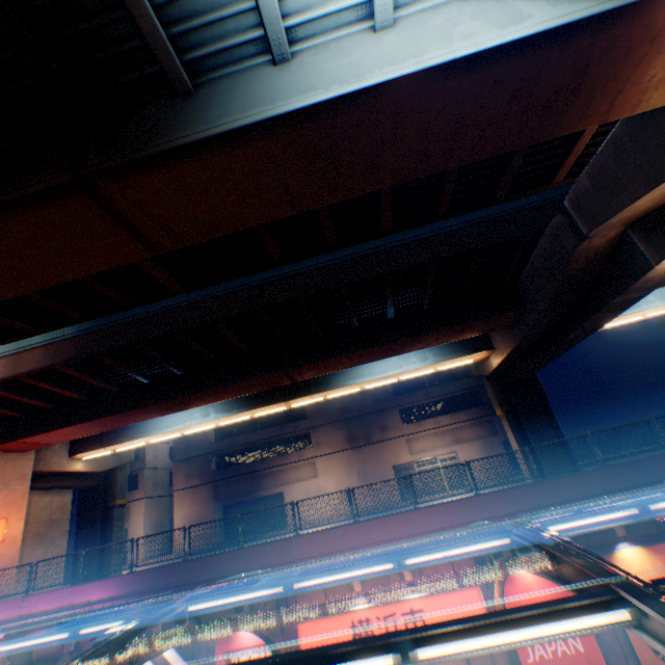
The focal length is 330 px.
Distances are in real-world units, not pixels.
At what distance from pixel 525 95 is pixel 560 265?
7909 mm

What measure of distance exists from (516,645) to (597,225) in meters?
10.7

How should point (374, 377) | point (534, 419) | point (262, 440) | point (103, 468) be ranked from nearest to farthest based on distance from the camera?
point (374, 377), point (534, 419), point (103, 468), point (262, 440)

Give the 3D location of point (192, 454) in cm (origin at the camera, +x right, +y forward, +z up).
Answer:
(-1541, 3666, -1346)

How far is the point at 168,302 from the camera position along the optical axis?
13.8m

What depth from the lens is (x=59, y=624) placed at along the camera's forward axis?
7.45 metres

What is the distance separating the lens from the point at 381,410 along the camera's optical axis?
3500 centimetres

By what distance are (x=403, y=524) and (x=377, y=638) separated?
10.5 meters

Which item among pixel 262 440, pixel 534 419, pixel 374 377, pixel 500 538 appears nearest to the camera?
pixel 500 538

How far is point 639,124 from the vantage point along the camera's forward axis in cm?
773

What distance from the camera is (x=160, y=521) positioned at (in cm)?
3669

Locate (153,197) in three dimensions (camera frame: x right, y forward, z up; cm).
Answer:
(-324, 600, 243)

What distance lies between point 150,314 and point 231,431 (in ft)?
89.7

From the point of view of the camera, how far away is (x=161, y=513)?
3712 cm

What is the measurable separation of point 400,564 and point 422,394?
29281mm

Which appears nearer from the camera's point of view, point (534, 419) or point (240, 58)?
point (240, 58)

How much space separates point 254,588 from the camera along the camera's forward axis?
7.14 meters

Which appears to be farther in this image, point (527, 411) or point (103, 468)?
point (103, 468)

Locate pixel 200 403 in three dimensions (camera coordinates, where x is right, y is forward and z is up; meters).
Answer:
(-6.91, 17.34, -3.71)

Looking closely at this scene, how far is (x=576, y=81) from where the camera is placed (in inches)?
224

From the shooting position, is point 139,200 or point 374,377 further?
point 374,377

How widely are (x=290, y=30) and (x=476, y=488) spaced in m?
15.3

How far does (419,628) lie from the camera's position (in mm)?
3637
